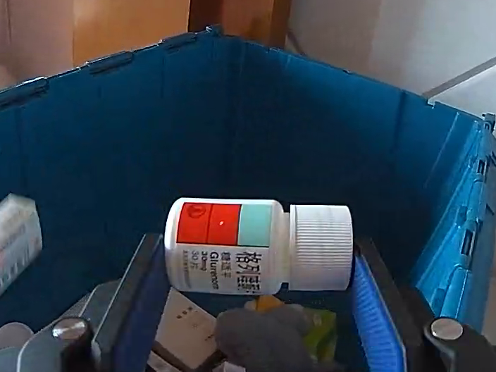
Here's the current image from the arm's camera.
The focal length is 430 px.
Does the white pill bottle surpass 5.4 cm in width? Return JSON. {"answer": false}
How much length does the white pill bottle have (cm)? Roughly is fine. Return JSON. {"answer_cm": 5}
